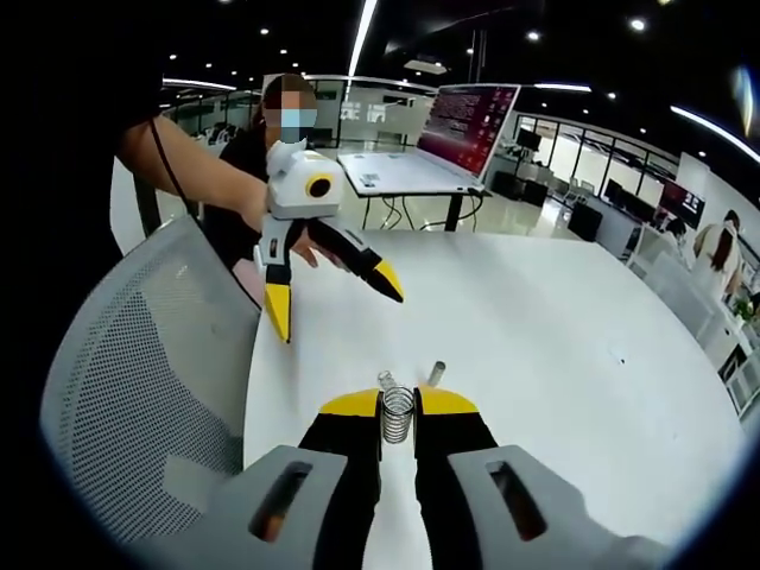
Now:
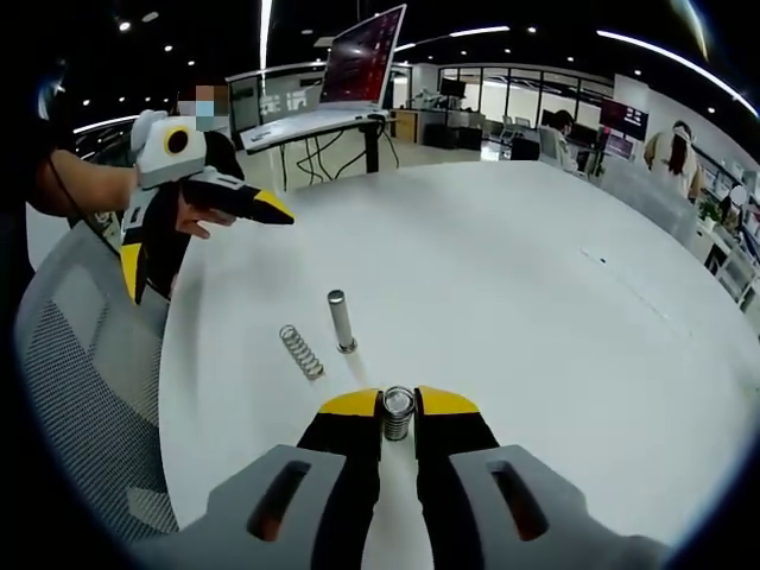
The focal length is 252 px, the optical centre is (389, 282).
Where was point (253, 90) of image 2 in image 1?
[337, 94]
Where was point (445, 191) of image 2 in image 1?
[513, 269]
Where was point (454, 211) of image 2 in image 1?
[518, 293]
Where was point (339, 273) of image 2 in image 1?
[424, 333]
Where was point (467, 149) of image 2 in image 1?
[530, 203]
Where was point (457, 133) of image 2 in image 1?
[524, 185]
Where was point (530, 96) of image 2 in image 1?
[599, 161]
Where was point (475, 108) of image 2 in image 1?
[545, 163]
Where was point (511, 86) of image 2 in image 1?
[583, 146]
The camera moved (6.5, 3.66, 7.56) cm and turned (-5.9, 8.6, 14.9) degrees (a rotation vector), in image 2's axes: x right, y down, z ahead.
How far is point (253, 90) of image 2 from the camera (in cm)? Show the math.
Same point in image 1: (337, 94)
Lens distortion: too large to triangulate
Depth by eye ≈ 359.7 cm
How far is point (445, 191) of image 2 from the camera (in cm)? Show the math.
Same point in image 1: (513, 269)
Lens distortion: too large to triangulate
Depth by eye ≈ 47.2 cm
